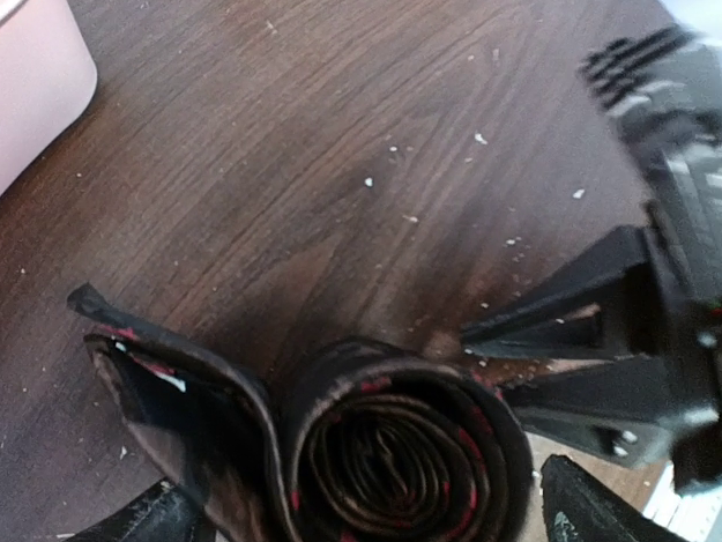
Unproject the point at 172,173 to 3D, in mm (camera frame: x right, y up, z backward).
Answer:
(-82, 42, -153)

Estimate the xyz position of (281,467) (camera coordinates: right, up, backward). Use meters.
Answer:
(-0.019, -0.045, -0.080)

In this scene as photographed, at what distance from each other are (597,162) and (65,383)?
30.8cm

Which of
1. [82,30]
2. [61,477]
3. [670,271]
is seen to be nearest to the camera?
[670,271]

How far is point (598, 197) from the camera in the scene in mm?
201

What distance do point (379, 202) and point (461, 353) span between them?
7.6cm

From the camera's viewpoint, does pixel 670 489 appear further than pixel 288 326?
Yes

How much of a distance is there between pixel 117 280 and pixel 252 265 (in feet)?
0.196

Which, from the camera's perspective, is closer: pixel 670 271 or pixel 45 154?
pixel 670 271

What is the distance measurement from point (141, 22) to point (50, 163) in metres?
0.089

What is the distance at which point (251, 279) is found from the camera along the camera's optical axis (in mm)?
154

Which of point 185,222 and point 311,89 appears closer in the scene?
point 185,222

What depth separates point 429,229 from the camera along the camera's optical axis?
173 mm

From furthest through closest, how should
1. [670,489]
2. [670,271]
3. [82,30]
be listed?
[670,489] → [82,30] → [670,271]

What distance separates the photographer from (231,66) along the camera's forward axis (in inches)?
6.49

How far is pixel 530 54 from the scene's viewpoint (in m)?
0.207

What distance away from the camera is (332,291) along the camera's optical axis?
160 millimetres

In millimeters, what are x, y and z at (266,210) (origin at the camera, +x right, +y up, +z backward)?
(-40, 25, -159)

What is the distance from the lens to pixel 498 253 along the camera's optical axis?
0.588ft

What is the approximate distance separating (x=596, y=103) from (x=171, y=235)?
26.7 cm

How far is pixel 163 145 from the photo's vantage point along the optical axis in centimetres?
15.3

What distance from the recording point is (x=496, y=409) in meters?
0.097

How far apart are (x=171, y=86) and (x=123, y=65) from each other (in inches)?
1.34
